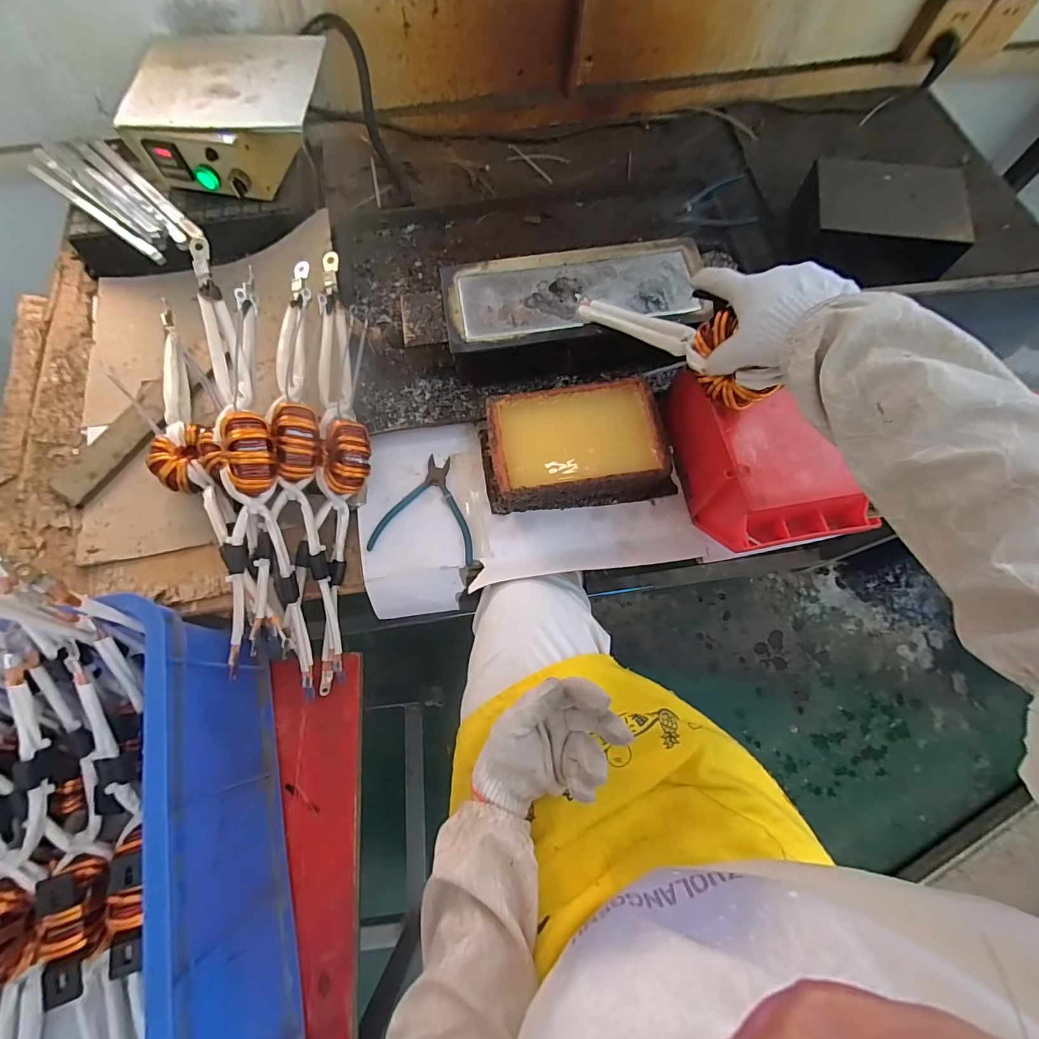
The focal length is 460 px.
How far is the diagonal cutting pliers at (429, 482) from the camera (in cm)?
57.3
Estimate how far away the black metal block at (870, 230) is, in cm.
69.5
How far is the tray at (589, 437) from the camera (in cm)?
56.7
